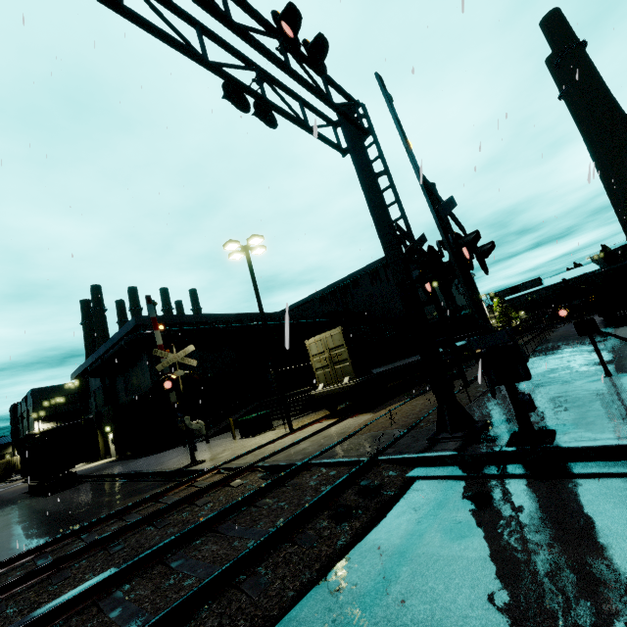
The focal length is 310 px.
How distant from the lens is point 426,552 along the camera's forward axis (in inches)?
146

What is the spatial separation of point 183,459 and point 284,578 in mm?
13833

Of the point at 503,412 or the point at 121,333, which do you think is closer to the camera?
the point at 503,412

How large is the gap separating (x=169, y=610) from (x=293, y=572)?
1411 millimetres

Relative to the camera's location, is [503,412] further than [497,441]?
Yes

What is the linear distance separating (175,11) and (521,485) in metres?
9.51

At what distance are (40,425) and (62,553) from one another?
7116cm

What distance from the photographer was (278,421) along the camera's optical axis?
70.6 feet

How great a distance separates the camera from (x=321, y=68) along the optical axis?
6.30m

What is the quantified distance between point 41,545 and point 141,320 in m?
20.0

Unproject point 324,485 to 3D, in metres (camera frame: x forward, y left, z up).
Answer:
(6.57, -0.24, -3.60)

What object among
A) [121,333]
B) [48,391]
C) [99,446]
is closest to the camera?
[121,333]

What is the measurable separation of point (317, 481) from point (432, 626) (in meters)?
4.45

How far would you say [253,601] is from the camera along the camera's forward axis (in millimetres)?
3586

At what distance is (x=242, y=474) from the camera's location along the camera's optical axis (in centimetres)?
920

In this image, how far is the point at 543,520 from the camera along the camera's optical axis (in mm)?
3668

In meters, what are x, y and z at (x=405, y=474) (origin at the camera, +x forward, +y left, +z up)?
(6.06, -1.77, -3.11)

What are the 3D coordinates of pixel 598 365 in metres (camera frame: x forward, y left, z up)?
(11.68, -10.60, -1.95)

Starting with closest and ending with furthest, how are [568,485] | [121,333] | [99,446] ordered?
[568,485], [121,333], [99,446]

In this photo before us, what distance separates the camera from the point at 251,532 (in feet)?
17.5

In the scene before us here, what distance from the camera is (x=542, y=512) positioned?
3818 millimetres

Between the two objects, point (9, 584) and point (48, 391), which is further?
point (48, 391)

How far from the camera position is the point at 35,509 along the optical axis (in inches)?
588
